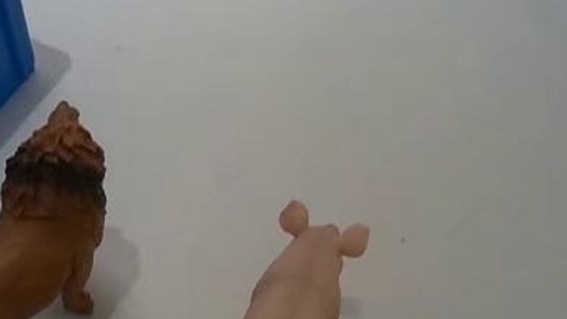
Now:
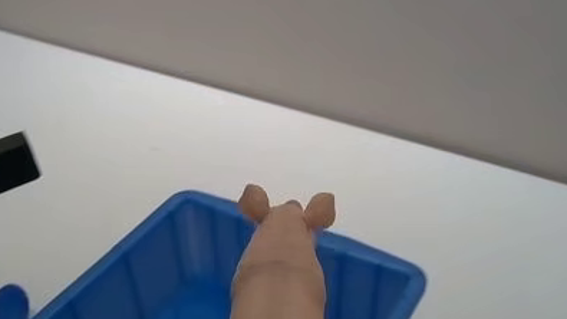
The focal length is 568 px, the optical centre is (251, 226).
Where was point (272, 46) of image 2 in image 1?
out of view
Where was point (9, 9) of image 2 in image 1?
out of view
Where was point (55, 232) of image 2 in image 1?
out of view
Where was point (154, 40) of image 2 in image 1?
out of view
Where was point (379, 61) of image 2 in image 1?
out of view
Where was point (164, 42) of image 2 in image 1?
out of view
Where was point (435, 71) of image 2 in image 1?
out of view
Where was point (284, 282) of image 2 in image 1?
moved
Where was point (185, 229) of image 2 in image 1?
out of view
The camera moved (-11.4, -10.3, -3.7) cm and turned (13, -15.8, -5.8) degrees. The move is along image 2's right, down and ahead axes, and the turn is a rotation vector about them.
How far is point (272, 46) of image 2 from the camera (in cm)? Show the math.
Match in image 1: out of view, so can't triangulate
Estimated depth ≈ 60.4 cm
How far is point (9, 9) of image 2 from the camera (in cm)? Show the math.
Match in image 1: out of view, so can't triangulate
Estimated depth ≈ 82.8 cm
